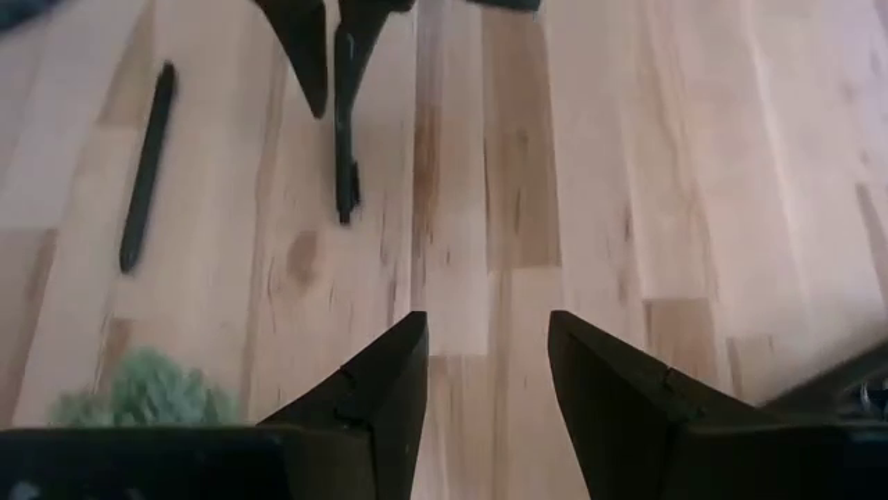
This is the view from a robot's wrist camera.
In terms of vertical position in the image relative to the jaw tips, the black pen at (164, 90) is further up.
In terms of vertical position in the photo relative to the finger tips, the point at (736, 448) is further down.
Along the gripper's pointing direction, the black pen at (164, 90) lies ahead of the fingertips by 22.7 cm.
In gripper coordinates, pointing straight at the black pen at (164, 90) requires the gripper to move up.
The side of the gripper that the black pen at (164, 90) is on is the left.
